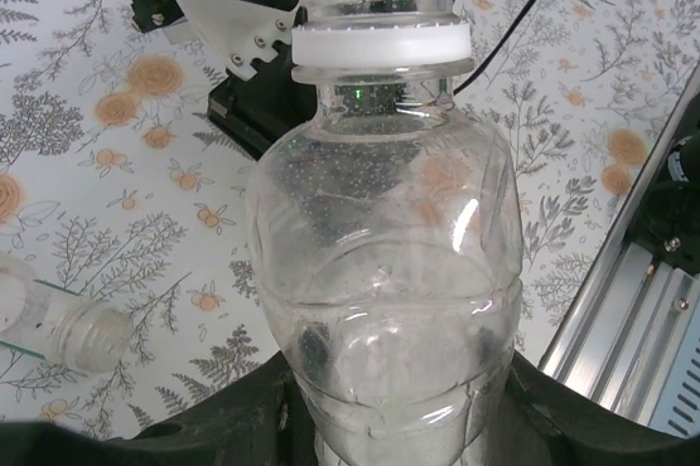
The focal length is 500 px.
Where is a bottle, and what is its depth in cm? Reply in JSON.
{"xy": [52, 324], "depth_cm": 26.4}
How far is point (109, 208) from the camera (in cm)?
34.5
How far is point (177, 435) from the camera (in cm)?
7.1
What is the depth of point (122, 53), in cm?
38.9
